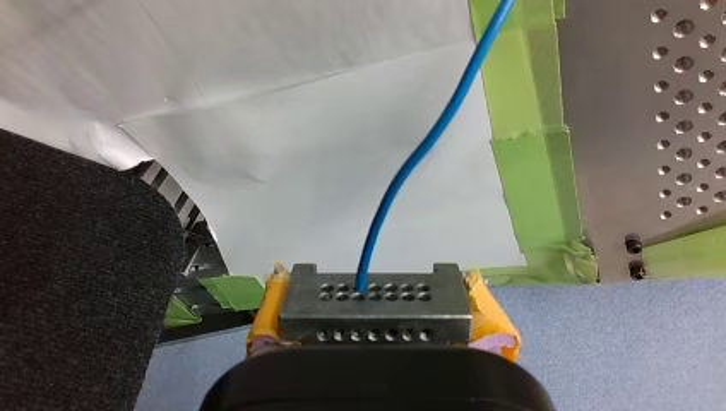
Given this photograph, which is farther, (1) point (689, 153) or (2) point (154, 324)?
(2) point (154, 324)

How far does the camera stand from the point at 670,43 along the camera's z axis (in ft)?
0.822

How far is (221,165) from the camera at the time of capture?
1.287ft

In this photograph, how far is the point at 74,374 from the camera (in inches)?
12.84

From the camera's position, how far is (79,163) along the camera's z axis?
15.93 inches

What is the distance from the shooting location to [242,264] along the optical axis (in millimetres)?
471

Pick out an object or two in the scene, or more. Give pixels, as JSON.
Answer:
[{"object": "cable", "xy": [411, 163]}]

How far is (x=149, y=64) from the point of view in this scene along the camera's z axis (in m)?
0.337

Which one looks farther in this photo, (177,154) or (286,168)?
(177,154)

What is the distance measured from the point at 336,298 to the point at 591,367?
444 mm

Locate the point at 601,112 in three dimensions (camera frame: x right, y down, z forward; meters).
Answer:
(0.130, -0.059, 0.285)

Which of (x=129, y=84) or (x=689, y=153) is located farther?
(x=129, y=84)

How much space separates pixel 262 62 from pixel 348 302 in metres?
0.231

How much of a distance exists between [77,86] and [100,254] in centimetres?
11.9

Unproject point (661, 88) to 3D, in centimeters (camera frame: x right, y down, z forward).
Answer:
(15.5, -6.9, 27.0)

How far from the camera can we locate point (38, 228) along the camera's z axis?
0.369 metres

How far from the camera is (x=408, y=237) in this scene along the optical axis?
1.302 ft

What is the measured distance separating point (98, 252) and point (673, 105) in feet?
1.254
